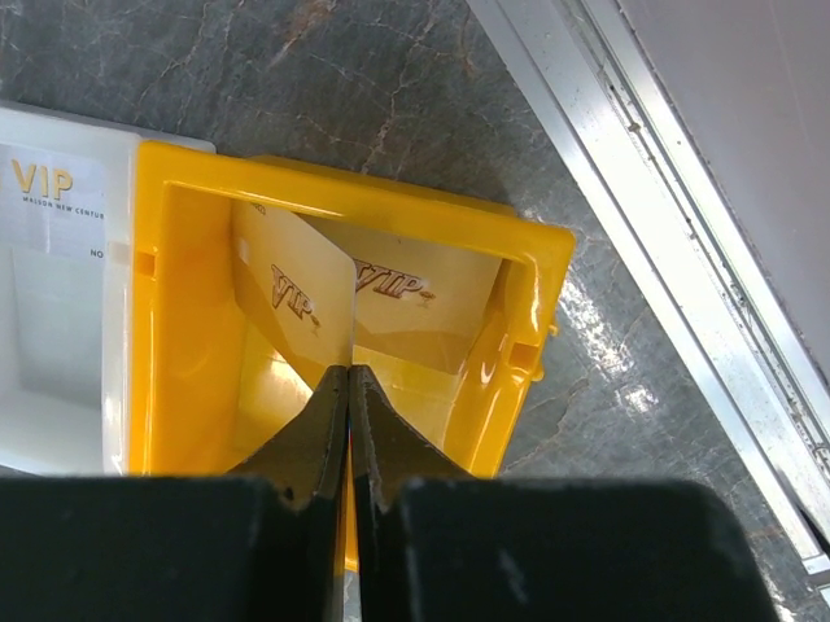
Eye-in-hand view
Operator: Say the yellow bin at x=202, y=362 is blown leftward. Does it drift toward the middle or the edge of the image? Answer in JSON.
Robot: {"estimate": "the edge"}
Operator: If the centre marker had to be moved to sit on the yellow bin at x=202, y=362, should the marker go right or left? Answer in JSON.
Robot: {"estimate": "left"}
